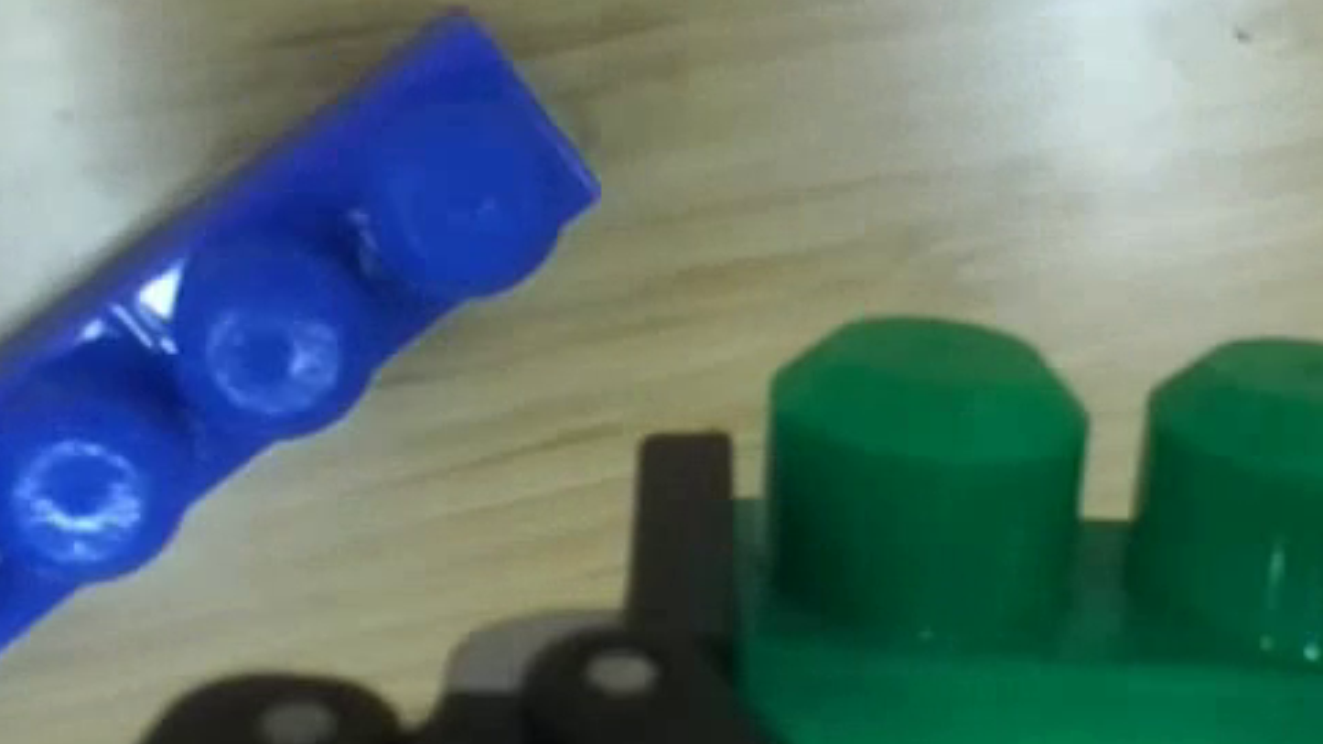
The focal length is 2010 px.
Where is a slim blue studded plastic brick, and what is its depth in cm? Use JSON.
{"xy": [15, 498], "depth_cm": 26.7}
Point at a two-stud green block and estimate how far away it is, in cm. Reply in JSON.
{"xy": [1162, 695], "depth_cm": 16.4}
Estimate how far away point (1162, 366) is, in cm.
35.4
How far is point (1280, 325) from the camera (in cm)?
35.9
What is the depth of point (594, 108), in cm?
31.3
